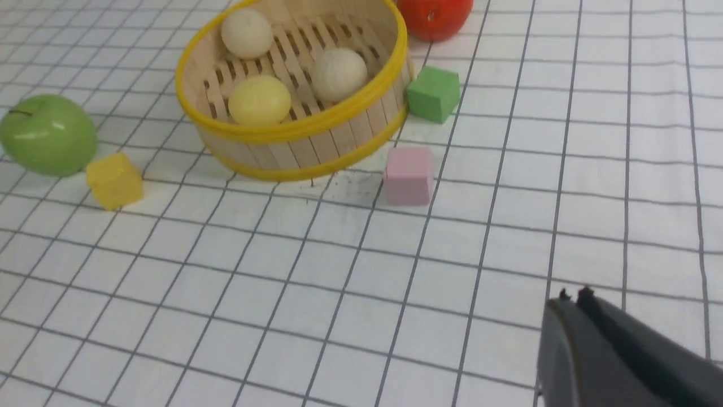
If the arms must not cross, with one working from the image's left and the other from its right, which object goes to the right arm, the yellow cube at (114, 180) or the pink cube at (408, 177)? The pink cube.
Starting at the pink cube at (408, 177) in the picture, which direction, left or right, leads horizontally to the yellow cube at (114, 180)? Left.
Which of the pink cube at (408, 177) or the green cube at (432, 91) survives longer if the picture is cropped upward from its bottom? The green cube.
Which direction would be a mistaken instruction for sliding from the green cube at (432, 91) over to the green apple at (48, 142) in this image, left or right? Right.
